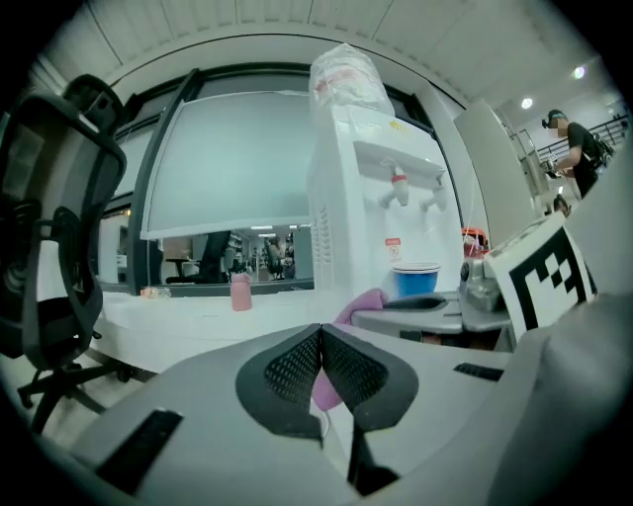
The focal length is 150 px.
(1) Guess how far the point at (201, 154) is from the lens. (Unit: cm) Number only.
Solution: 75.6
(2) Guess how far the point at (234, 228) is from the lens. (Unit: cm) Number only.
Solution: 79.4
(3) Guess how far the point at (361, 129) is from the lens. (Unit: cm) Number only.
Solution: 20.8
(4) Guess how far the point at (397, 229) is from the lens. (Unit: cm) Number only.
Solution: 24.9
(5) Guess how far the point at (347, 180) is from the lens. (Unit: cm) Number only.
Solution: 19.9
